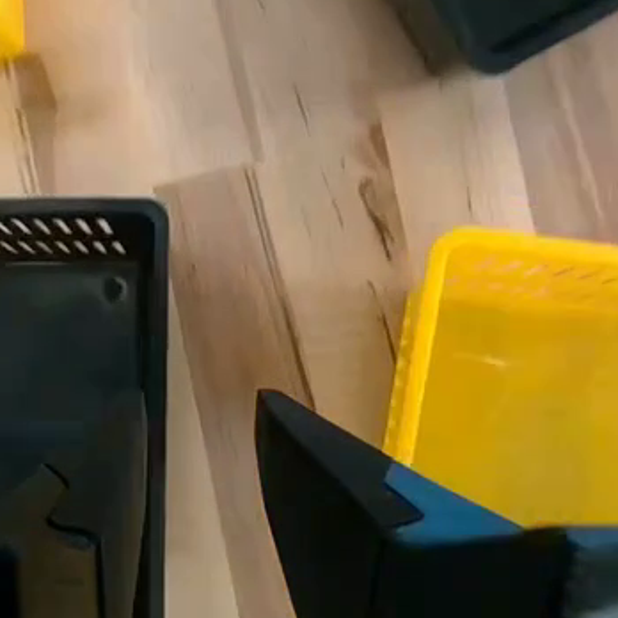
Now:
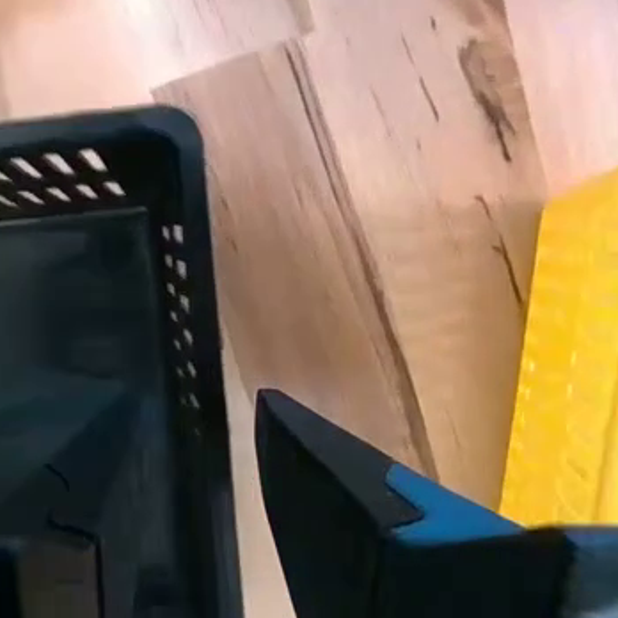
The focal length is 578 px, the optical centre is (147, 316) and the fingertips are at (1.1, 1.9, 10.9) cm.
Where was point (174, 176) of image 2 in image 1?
[152, 245]
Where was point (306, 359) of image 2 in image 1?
[243, 387]
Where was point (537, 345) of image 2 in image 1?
[399, 387]
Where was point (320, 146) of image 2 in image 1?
[263, 237]
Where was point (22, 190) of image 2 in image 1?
[57, 241]
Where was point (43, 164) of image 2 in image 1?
[73, 225]
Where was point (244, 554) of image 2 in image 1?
[168, 547]
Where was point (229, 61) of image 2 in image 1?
[207, 175]
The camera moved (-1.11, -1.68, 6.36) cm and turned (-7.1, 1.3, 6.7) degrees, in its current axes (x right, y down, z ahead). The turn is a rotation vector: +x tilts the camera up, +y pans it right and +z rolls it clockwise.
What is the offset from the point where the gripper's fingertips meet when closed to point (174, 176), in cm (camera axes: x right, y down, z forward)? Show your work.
Match in image 1: (152, 245)
Lens distortion: small
With the camera's turn undone = (152, 245) rotated by (7.1, -1.3, -6.7) degrees = (126, 172)
Disparity in x = 126 - 174 = -48 px
Pixels from centre = 126 - 147 = -21 px
Depth = (focal length × move right - pixels from centre × move ahead) / disparity = (578 × (-1.11) - (-21) × 6.36) / (-48) = (-641.58 - (-133.56)) / (-48) = -508.02 / (-48) = 10.6 cm
Right of the camera = (x - centre x) × depth / focal length = (174 - 147) × 10.6 / 578 = 0.5 cm
Down from the camera = (y - centre y) × depth / focal length = (176 - 316) × 10.6 / 578 = -2.6 cm
Offset = (right, down, depth) - fingertips = (0.5, -2.6, 10.6) - (1.1, 1.9, 10.9) = (-0.6, -4.5, -0.3) cm
Would closing now pinch that exact spot? no
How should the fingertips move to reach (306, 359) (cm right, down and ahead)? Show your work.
Match in image 1: (243, 387)
Lens distortion: small
With the camera's turn undone = (243, 387) rotated by (7.1, -1.3, -6.7) degrees = (232, 304)
Disparity in x = 232 - 306 = -74 px
Pixels from centre = 232 - 147 = 85 px
Depth = (focal length × move right - pixels from centre × move ahead) / disparity = (578 × (-1.11) - 85 × 6.36) / (-74) = (-641.58 - 540.6) / (-74) = -1182.18 / (-74) = 16.0 cm
Right of the camera = (x - centre x) × depth / focal length = (306 - 147) × 16.0 / 578 = 4.4 cm
Down from the camera = (y - centre y) × depth / focal length = (359 - 316) × 16.0 / 578 = 1.2 cm
Offset = (right, down, depth) - fingertips = (4.4, 1.2, 16.0) - (1.1, 1.9, 10.9) = (3.3, -0.7, 5.1) cm
Would closing now pinch that exact spot? no
